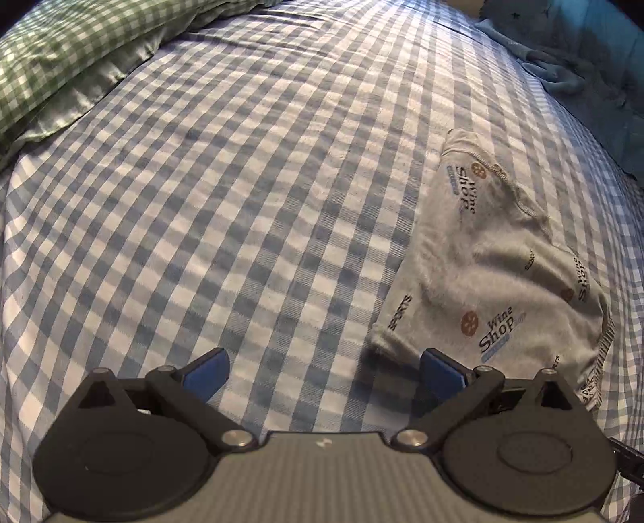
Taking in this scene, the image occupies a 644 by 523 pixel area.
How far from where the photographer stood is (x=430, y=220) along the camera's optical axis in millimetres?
213

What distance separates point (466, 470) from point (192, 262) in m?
0.202

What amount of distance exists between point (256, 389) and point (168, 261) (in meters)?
0.110

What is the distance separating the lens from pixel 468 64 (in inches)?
16.31

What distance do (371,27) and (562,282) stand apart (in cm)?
50.6

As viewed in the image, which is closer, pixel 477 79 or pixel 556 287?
pixel 556 287

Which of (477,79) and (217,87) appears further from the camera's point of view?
(477,79)

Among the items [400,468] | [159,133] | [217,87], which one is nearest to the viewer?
[400,468]

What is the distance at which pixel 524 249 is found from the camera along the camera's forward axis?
0.222 meters

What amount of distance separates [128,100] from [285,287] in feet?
0.952

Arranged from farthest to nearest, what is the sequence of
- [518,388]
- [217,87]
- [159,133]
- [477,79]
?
[477,79], [217,87], [159,133], [518,388]

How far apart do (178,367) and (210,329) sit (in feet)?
0.110

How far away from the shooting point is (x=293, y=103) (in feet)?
0.902

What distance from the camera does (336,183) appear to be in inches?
9.60

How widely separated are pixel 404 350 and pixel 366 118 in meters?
0.242

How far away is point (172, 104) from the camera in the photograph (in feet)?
0.820

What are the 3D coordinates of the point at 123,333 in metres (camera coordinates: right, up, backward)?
(-0.140, -0.037, -0.171)

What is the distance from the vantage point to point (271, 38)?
322 millimetres

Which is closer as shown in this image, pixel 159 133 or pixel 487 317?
pixel 487 317

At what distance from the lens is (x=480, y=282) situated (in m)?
0.205

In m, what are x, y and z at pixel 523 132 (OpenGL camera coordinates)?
(0.321, 0.238, -0.361)

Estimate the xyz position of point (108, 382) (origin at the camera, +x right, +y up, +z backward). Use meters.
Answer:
(-0.070, -0.033, -0.074)

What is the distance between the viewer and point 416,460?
0.173 feet
